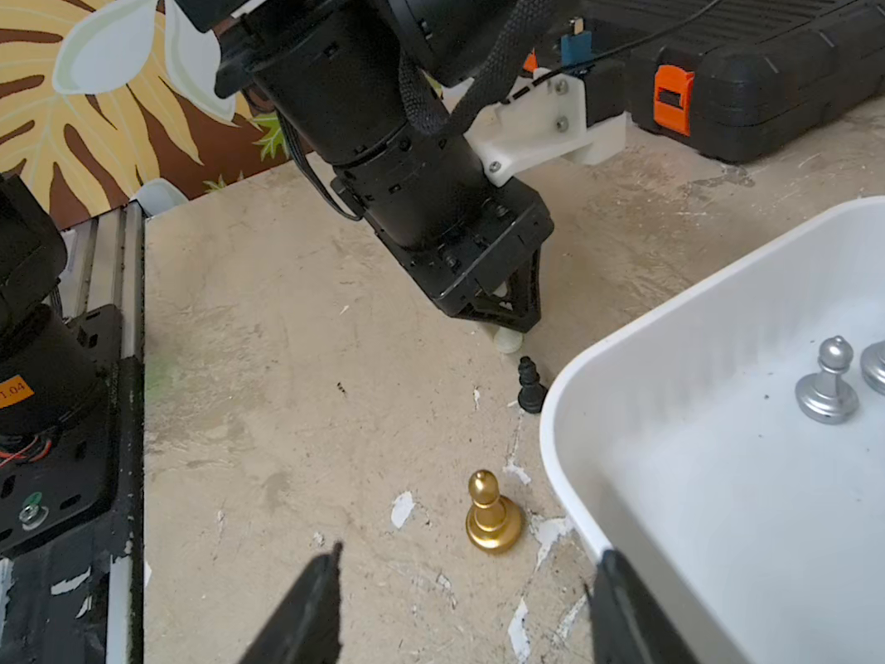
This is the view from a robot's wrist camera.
Q: Is the horizontal gap from the orange latch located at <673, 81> to the right edge bigger than half the image width?
A: no
Q: Which side of centre, right or left, is the only one the orange latch is present in?
A: right
Q: If y increases upward from the bottom of the image, is the y of the orange latch minus the y of the gold pawn positive or negative?
A: positive
Q: Which side of centre would the white storage box located at <882, 641> appear on in a copy of this photo wrongly mirrored left-to-right once, left or right?
A: left
Q: If the photo were flipped horizontally, which side would the white storage box located at <882, 641> be on, left or right?
A: left
Q: Suppose both were swapped for identical balls at the same spots. Which ball would appear larger, the gold pawn or the orange latch?
A: the gold pawn
